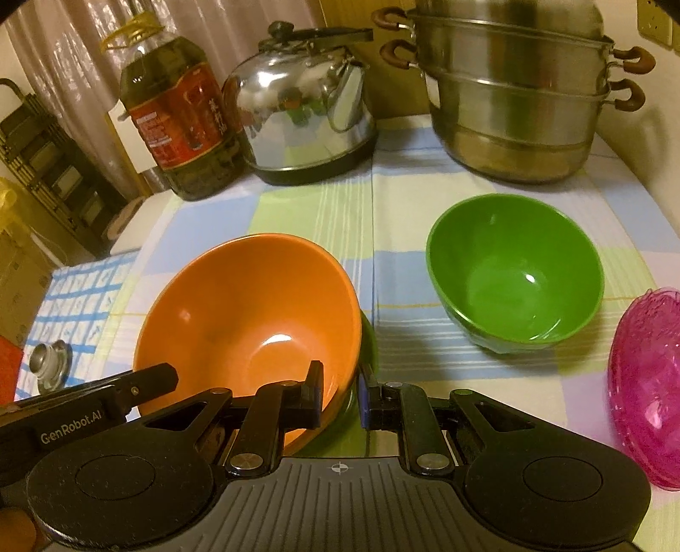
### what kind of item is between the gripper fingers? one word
Bowl

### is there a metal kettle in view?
Yes, there's a shiny metal kettle at the back of the table.

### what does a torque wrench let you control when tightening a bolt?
How much torque is applied

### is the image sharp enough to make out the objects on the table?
Yes, reasonably sharp

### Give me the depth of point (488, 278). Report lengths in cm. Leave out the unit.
28

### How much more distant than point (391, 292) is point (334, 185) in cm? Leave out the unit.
13

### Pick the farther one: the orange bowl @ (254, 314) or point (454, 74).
point (454, 74)

